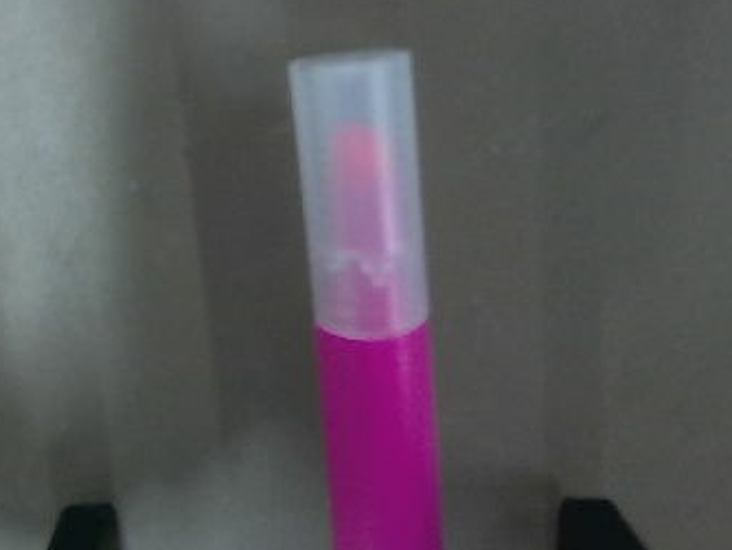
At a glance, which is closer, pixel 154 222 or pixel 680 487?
pixel 154 222

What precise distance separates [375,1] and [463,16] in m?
0.012

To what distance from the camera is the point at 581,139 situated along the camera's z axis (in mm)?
143

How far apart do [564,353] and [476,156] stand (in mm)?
32

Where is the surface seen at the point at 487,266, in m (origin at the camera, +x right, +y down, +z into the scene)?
(0.017, -0.001, 0.147)

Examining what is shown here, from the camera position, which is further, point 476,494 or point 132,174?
point 476,494

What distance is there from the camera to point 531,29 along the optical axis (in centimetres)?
13.8

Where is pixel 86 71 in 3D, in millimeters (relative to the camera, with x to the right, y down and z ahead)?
(-37, -27, 131)

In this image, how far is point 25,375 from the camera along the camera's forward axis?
14.1 cm

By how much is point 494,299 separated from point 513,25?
39 mm

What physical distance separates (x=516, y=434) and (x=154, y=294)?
2.24 inches

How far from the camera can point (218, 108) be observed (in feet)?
0.441

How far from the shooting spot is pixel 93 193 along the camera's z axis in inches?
5.33

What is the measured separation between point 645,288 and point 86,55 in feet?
0.279

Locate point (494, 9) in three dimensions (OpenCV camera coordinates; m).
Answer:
(0.017, -0.036, 0.136)

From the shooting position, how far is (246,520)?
0.153 meters

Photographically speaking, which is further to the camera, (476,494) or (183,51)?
(476,494)

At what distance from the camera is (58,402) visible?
0.143 meters

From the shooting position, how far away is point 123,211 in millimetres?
137

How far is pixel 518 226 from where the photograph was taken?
0.145 metres
